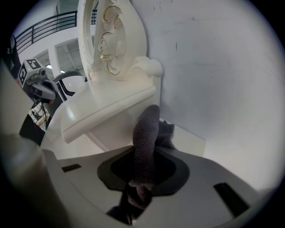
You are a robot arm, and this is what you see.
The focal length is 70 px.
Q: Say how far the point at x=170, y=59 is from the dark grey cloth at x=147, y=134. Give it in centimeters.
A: 12.5 cm
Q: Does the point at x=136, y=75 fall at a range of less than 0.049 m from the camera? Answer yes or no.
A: no
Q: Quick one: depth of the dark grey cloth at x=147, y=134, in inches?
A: 3.6 in
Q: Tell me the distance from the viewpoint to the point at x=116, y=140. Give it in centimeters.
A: 9.8 cm
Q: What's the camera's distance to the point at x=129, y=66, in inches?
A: 4.0 in
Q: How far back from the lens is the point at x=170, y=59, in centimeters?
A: 9.0 cm
